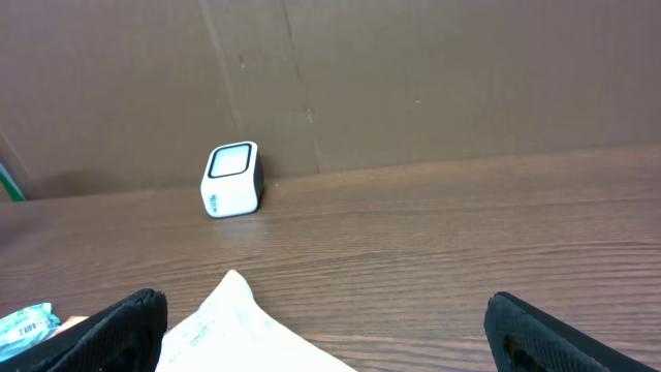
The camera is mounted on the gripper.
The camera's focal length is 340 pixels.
The teal packet: lateral and vertical shift needed to align the TCP? (in meters) Count left and up as positive.

[+0.323, -0.217]

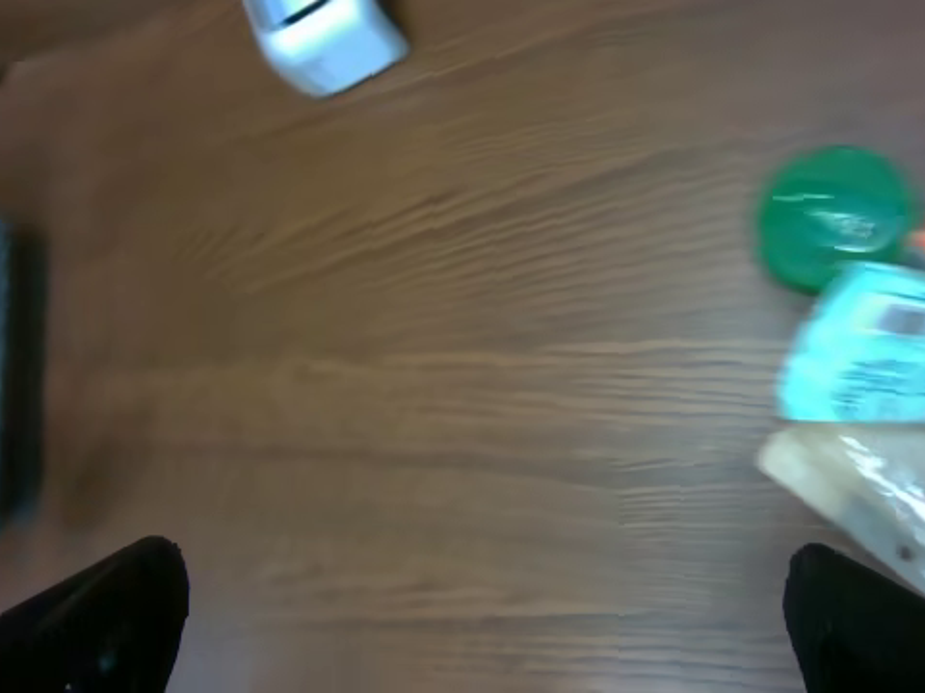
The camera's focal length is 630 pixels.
The green lid: lateral and vertical shift needed to align the TCP? (in meters) Count left and up as positive.

[-0.148, +0.009]

